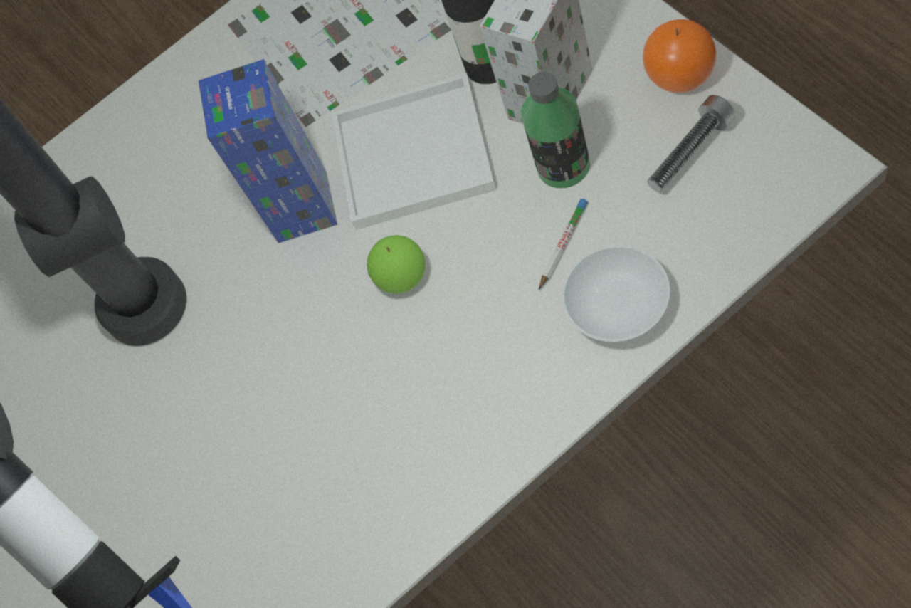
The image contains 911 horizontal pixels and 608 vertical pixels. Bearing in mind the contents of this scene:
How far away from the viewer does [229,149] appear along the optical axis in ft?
4.375

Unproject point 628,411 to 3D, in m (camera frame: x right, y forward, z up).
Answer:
(0.277, 2.091, -0.173)

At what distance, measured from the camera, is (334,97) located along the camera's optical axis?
5.181 ft

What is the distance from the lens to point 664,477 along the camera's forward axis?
6.658 ft

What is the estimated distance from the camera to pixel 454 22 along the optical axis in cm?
144.9

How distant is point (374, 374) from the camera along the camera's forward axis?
1.398 m

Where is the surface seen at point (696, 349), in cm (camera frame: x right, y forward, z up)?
(39.1, 211.4, -7.3)

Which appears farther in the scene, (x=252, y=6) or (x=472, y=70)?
(x=252, y=6)

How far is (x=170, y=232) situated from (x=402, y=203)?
0.948ft

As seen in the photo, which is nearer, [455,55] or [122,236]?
[122,236]

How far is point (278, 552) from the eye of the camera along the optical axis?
1.330 meters

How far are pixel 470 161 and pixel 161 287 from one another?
378mm

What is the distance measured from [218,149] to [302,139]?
0.125 m

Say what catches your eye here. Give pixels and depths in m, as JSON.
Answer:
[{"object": "pencil", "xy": [563, 241], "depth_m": 1.412}, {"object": "box", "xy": [535, 47], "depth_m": 1.346}]

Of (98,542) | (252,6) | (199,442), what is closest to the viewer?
(98,542)

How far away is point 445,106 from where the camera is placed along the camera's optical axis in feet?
5.034

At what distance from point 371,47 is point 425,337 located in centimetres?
41.0

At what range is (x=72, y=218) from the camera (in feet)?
4.241
